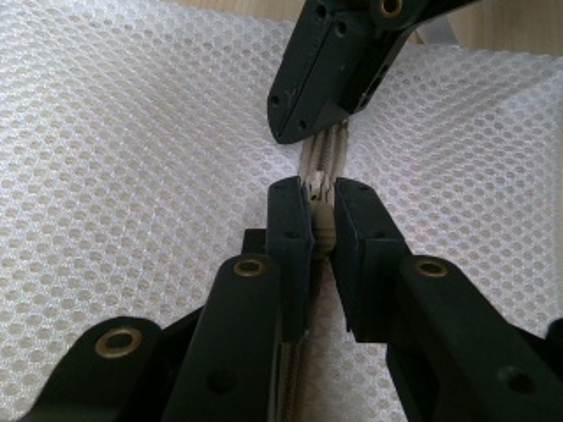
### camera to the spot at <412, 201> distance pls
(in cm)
12.0

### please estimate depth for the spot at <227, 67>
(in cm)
13.1

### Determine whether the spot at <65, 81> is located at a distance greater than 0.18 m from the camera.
no

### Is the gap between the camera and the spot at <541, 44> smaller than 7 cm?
no

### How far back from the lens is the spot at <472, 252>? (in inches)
4.6

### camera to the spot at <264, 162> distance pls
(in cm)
12.0

